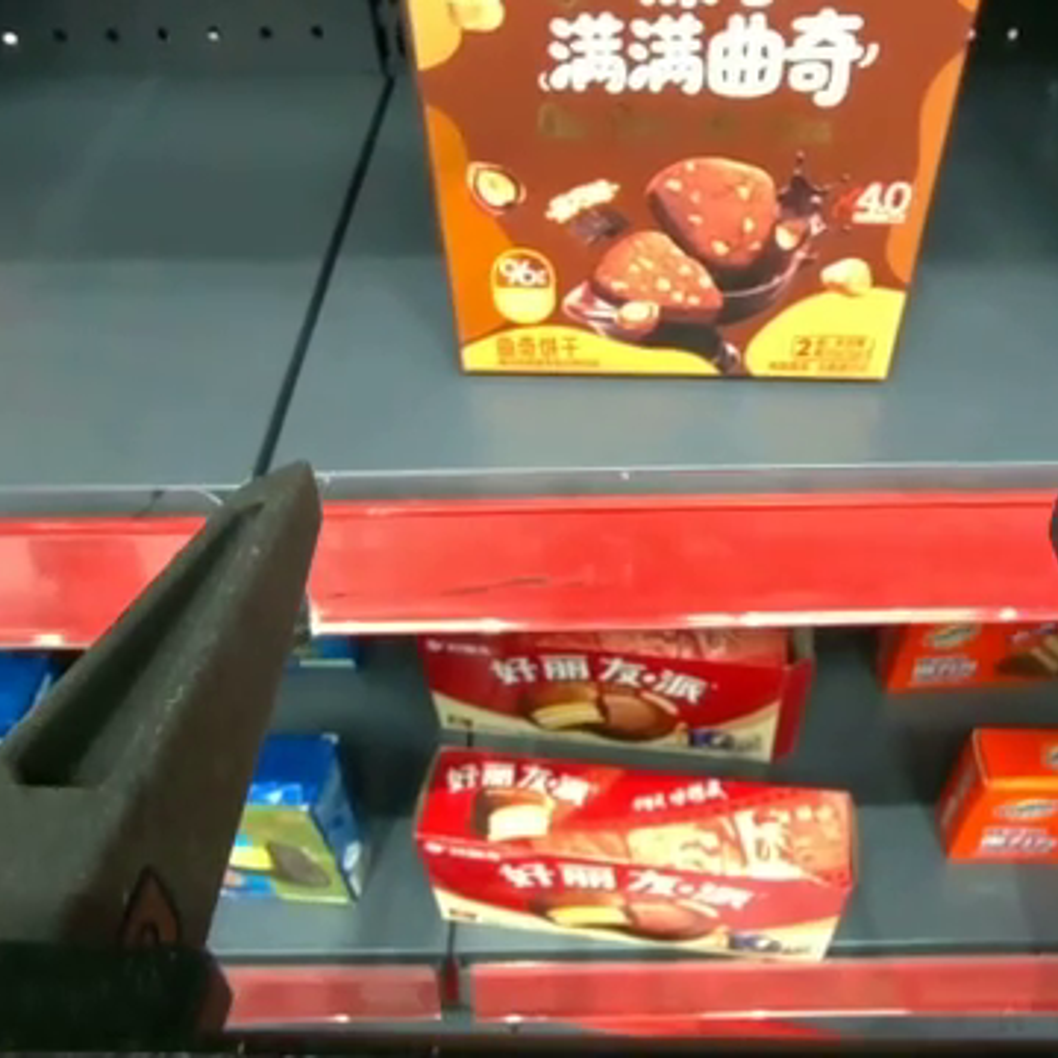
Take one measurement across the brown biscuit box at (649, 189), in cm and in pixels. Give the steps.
Actual span ≈ 13.2 cm
Opposite edges: (436, 189), (933, 189)
Span in the image = 933 - 436 = 497 px
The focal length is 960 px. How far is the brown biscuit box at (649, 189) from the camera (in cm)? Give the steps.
Depth = focal length × actual span / span in the image = 960 × 13.2 / 497 = 25.5 cm
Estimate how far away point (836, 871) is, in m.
0.497
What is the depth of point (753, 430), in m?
0.289
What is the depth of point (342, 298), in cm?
33.9
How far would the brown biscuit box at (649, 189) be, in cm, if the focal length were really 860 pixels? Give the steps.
Depth = focal length × actual span / span in the image = 860 × 13.2 / 497 = 22.8 cm
